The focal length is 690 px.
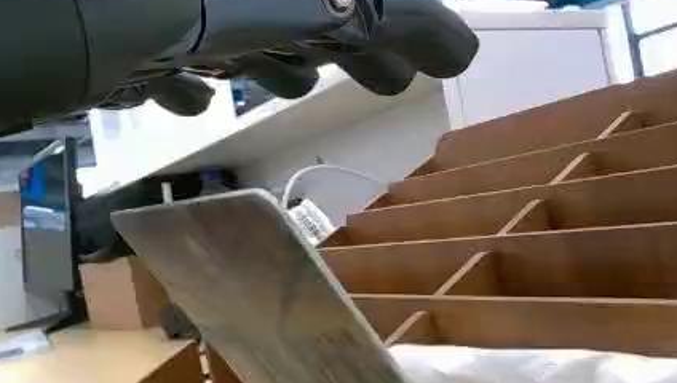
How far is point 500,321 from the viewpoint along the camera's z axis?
0.141 meters

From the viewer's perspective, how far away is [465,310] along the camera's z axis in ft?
0.487

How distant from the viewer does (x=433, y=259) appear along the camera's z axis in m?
0.185

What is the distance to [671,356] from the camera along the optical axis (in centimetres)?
11.2

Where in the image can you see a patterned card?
[313,359]

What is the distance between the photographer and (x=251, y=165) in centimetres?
94.2
